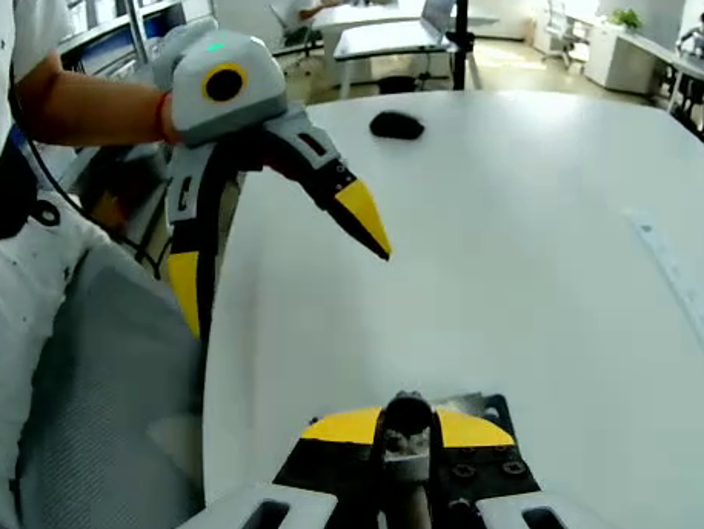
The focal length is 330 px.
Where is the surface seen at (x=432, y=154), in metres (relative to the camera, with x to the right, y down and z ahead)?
(0.125, -0.176, 0.488)

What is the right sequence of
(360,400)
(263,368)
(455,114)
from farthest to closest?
(455,114), (263,368), (360,400)

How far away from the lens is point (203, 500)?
24.7 centimetres

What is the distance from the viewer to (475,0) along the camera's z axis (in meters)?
2.936

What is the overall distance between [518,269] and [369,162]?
280 millimetres

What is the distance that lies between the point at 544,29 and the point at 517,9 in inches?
21.09

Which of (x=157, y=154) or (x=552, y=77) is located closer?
(x=157, y=154)

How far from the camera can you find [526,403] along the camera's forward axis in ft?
0.796

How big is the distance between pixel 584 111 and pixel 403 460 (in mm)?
810

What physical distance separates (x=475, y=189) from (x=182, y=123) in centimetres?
37.7

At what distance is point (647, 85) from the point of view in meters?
2.183

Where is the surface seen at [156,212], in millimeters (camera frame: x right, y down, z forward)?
(-1084, -267, 1541)

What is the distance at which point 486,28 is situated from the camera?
3256mm

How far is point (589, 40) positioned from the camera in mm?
2342

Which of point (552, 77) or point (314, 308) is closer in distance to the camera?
point (314, 308)

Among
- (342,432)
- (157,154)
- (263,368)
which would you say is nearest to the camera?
(342,432)

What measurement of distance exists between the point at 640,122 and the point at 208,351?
1.032 m

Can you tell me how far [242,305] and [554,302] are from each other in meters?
0.345

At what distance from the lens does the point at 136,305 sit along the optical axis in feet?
0.922

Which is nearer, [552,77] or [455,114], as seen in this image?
[455,114]

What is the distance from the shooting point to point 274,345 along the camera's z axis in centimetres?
31.9

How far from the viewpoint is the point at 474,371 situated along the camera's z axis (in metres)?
0.272

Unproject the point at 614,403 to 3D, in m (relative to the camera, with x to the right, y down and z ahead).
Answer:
(0.245, 0.140, 0.217)
